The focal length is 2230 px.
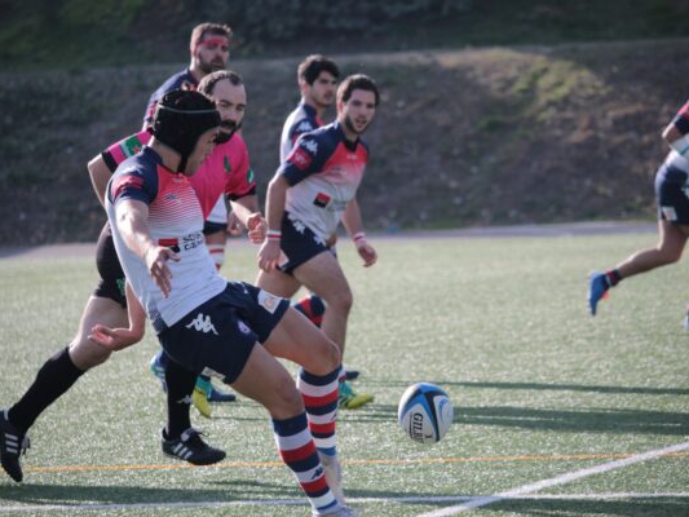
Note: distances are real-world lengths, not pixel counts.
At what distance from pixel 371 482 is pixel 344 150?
14.0 feet

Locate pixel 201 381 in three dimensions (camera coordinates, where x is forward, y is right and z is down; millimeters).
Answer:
(14139, -911, 784)

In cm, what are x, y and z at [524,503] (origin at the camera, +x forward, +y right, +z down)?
(982, 79, 108)

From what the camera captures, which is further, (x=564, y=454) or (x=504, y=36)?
(x=504, y=36)

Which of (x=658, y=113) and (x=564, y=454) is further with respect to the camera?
(x=658, y=113)

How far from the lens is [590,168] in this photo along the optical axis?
51.3 meters

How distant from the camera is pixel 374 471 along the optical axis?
36.5 feet

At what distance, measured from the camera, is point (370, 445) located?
12250 millimetres

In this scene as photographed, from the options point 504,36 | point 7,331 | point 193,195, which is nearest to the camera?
point 193,195

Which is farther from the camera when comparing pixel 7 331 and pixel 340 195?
pixel 7 331

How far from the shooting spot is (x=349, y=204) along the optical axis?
15.4 meters

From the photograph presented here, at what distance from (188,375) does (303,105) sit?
4962 millimetres

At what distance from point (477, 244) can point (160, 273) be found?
31.2 metres

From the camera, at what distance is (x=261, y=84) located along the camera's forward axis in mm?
59372

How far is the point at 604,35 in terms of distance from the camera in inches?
2498

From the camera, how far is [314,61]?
52.3ft

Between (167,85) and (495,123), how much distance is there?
4036cm

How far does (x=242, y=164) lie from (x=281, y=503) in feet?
9.97

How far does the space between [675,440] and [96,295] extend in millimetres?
3193

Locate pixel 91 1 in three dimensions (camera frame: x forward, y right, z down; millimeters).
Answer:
(74425, -8468, -8576)

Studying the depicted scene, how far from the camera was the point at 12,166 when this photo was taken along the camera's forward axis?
55.8m

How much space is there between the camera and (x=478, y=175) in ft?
171

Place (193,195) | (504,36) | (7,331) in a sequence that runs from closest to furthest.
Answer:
(193,195) → (7,331) → (504,36)
